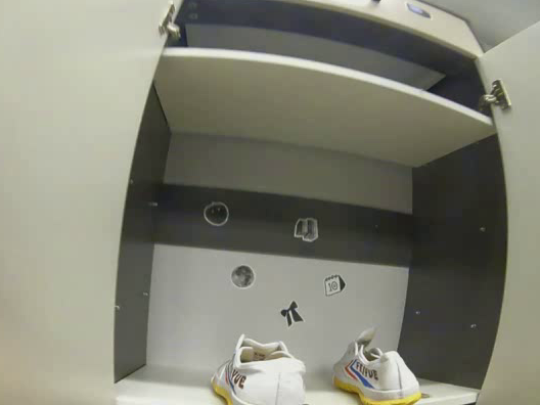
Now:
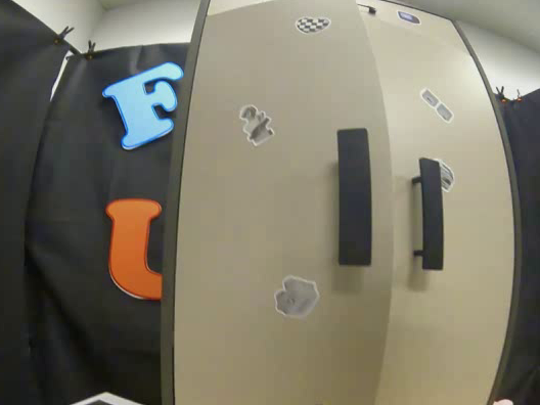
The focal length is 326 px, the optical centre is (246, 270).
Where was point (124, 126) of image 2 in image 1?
hidden
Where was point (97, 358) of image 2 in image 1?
hidden
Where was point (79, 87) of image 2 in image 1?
hidden
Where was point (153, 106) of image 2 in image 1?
hidden
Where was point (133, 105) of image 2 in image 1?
hidden
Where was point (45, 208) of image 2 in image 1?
hidden
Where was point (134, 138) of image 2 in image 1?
hidden
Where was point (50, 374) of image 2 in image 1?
hidden
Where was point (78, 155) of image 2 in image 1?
hidden
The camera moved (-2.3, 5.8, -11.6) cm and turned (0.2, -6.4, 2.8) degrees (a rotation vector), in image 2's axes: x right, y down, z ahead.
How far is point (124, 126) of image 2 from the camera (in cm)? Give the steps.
Same point in image 1: hidden, so can't triangulate
Depth ≈ 87.8 cm
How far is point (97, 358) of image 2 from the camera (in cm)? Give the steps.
Same point in image 1: hidden, so can't triangulate
Depth ≈ 82.4 cm
